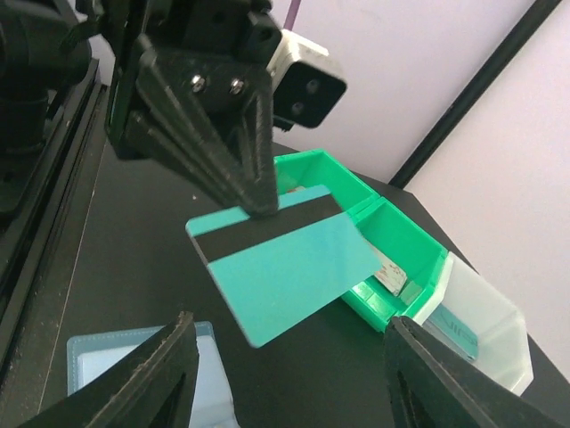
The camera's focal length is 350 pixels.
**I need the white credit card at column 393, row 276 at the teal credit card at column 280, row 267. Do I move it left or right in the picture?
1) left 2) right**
1)

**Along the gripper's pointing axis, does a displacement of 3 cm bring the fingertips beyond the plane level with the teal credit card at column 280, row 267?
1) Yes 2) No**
2)

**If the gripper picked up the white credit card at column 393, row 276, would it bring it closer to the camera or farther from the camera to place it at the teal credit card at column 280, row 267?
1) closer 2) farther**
1)

